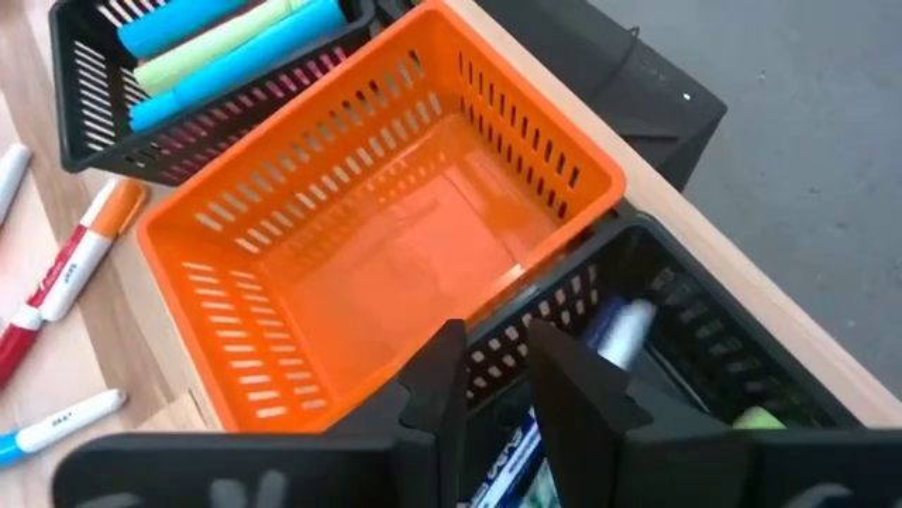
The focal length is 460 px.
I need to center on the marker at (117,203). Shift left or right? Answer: left
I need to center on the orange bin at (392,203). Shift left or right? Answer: left
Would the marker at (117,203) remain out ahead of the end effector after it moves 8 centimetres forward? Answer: yes
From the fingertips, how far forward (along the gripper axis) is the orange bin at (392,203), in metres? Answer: 0.118
